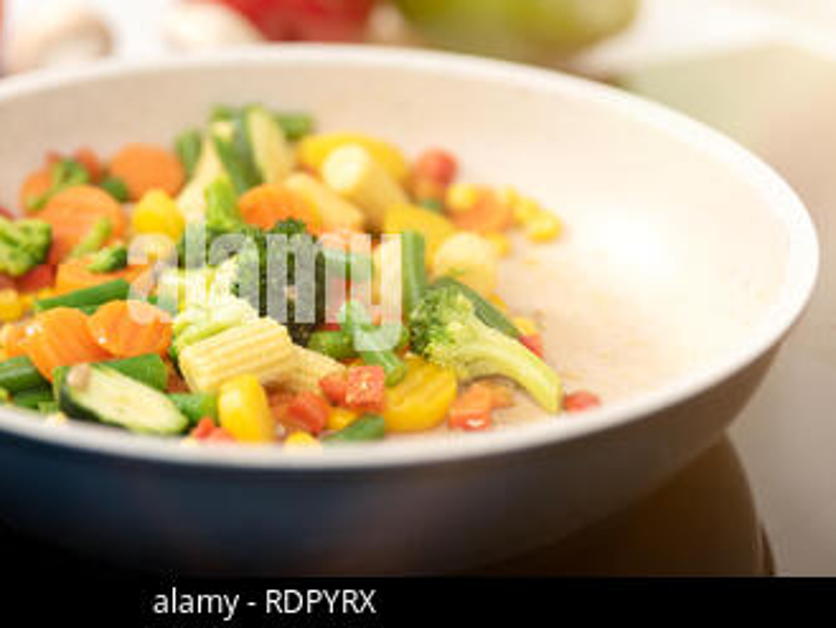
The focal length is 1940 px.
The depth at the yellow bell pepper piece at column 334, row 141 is 593 mm.
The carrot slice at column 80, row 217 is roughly 19 mm across.
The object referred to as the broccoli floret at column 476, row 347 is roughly 44 mm long.
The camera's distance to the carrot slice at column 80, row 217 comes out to 561 mm.
